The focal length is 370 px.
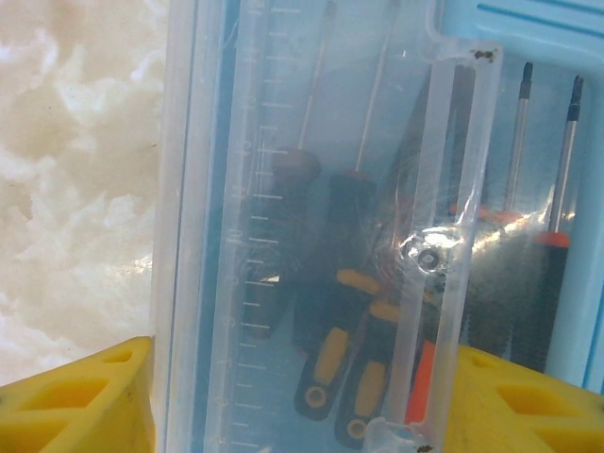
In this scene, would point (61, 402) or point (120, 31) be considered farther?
point (120, 31)

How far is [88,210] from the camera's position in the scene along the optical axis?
20.2 cm

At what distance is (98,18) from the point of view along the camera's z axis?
0.191 metres

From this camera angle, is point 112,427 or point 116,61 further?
point 116,61

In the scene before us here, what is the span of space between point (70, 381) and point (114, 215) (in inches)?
5.77

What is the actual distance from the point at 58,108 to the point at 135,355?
170mm

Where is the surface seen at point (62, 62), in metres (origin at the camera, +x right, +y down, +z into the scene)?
(-0.122, -0.087, 0.192)

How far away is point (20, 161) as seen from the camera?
19.5cm

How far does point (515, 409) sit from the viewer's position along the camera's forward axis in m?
0.063

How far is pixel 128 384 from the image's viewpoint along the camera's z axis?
0.259ft

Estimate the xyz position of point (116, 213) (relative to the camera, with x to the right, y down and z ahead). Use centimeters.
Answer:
(-9.9, -0.9, 20.3)

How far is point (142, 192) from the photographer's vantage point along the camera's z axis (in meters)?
0.203

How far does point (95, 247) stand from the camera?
20.4 centimetres

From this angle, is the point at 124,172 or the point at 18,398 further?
the point at 124,172

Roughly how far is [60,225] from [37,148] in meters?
0.042

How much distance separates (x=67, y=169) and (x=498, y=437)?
0.716ft

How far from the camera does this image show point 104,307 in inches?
8.20

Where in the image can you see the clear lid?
[237, 189]
